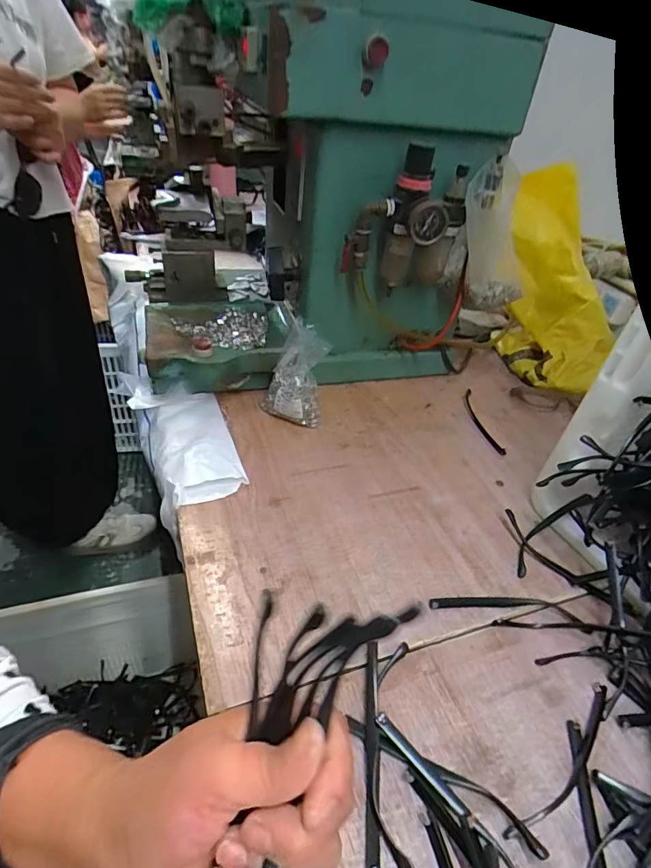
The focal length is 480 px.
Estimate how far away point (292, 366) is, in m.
0.546
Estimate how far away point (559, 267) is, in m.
0.677
